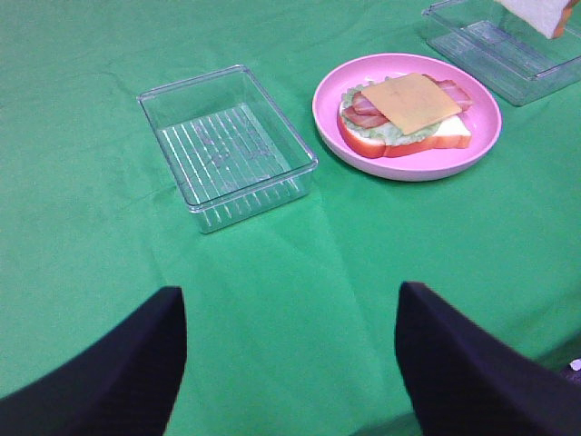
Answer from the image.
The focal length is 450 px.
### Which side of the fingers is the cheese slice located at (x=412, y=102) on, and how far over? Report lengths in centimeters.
Right by 14.9 centimeters.

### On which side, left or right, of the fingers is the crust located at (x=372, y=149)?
Right.

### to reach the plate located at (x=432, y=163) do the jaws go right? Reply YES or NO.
YES.

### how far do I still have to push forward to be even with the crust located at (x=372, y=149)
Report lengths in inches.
14.7 inches.

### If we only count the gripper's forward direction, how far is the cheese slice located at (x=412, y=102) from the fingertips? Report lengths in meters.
0.420 meters.

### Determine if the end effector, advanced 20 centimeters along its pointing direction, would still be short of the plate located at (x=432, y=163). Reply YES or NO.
YES.

